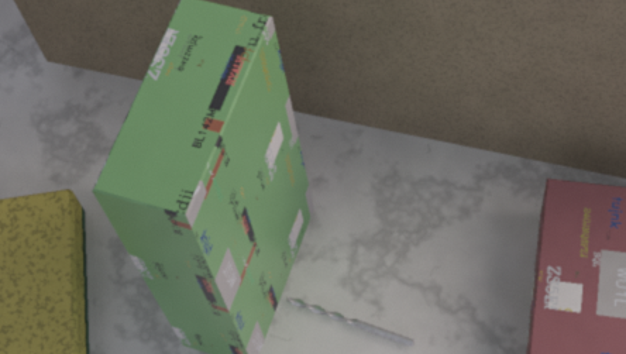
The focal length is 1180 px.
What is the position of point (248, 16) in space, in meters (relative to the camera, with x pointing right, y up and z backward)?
(-0.025, 0.061, -0.453)

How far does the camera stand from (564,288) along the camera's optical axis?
0.53m

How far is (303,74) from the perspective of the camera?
59.4cm

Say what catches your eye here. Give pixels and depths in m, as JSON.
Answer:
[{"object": "sponge", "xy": [11, 308], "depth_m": 0.569}, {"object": "box", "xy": [212, 179], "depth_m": 0.433}]

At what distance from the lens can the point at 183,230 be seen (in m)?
0.43

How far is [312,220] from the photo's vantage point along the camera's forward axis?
0.60 m

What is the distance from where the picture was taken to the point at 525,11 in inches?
19.53

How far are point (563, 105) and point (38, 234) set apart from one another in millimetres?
262

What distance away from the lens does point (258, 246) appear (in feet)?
1.70

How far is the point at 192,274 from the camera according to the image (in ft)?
1.55

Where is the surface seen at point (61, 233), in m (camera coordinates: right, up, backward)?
(-0.125, -0.028, -0.585)

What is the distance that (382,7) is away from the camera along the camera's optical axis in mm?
522
